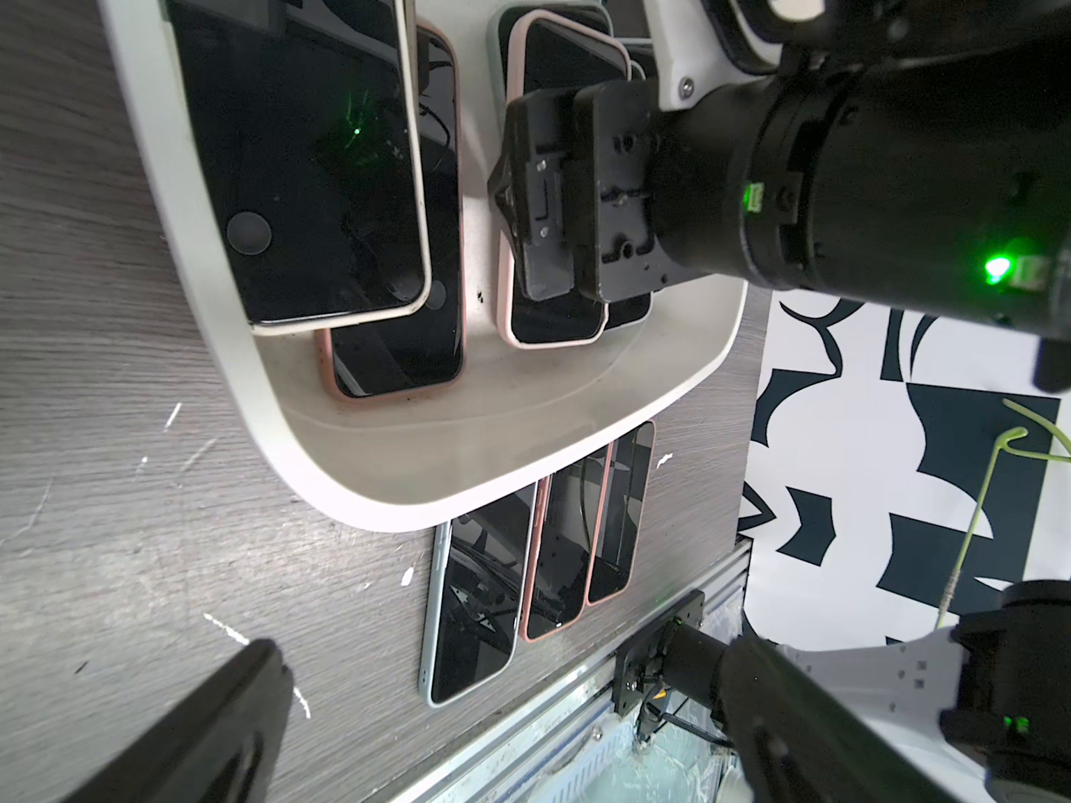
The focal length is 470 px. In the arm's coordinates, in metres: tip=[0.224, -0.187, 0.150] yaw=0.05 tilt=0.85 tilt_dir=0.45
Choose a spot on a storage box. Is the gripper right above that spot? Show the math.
Storage box: pixel (365, 499)
Spot straight below the gripper: (251, 496)
Gap right in the picture: about 0.005 m
Gap up in the picture: about 0.019 m
Picture right, in the arm's axes = (cos(yaw), sin(yaw)) = (cos(0.05), sin(0.05)) = (0.999, 0.050)
Picture up, in the arm's axes = (-sin(yaw), cos(yaw)) = (-0.050, 0.999)
Move = gap right * picture right + gap up * picture up = 0.005 * (0.999, 0.050) + 0.019 * (-0.050, 0.999) = (0.004, 0.019) m
Goal = tip + move = (0.224, -0.187) + (0.004, 0.019) = (0.228, -0.168) m
Length of the move = sqrt(0.004^2 + 0.019^2) = 0.019 m
Lined up (within 0.02 m)? 0.019 < 0.02, so yes
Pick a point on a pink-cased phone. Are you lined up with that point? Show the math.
Pink-cased phone: pixel (548, 319)
Spot straight below the gripper: (251, 496)
Gap right in the picture: about 0.156 m
Gap up in the picture: about 0.064 m
Picture right, in the arm's axes = (cos(yaw), sin(yaw)) = (cos(0.05), sin(0.05)) = (0.999, 0.050)
Picture up, in the arm's axes = (-sin(yaw), cos(yaw)) = (-0.050, 0.999)
Move = gap right * picture right + gap up * picture up = 0.156 * (0.999, 0.050) + 0.064 * (-0.050, 0.999) = (0.153, 0.072) m
Goal = tip + move = (0.224, -0.187) + (0.153, 0.072) = (0.377, -0.115) m
Length of the move = sqrt(0.153^2 + 0.072^2) = 0.169 m
Lined up (within 0.02 m)? 0.169 >= 0.02, so no
